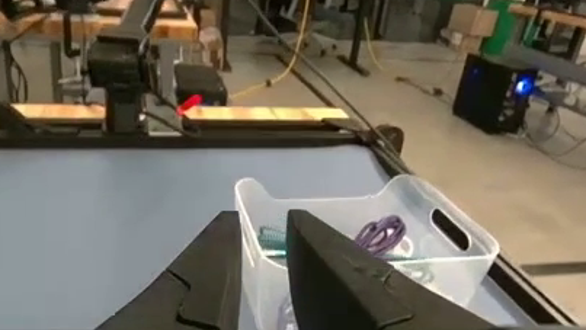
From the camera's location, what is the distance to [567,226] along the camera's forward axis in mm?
2392

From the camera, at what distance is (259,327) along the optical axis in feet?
1.25

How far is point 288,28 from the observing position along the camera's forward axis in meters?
4.60

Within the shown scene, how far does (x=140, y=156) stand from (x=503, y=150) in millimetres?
2928

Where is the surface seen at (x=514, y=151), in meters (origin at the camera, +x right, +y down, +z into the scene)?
(1.360, -0.085, 3.156)

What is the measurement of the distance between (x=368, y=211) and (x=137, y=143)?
1.111ft

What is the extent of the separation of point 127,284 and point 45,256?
8.8cm

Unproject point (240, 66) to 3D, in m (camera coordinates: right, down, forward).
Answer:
(-0.481, -0.891, 4.223)

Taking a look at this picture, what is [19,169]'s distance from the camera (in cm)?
55.0

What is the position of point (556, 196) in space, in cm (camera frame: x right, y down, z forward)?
(135.1, 16.4, 266.0)

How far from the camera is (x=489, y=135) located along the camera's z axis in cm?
334.5

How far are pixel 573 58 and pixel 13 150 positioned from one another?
3859 millimetres

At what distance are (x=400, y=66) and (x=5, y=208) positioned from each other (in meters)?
4.64

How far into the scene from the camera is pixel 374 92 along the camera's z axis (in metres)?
3.96

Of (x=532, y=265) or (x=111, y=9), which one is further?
(x=532, y=265)

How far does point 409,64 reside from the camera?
16.013ft

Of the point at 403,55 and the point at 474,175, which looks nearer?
the point at 474,175

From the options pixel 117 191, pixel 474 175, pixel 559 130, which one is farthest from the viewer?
pixel 559 130

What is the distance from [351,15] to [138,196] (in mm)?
4597

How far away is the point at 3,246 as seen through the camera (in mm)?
421

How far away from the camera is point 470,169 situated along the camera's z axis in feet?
9.29

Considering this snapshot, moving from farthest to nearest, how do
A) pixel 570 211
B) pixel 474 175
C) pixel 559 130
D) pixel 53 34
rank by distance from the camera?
pixel 559 130 > pixel 474 175 > pixel 570 211 > pixel 53 34

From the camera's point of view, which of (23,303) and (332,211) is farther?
(332,211)
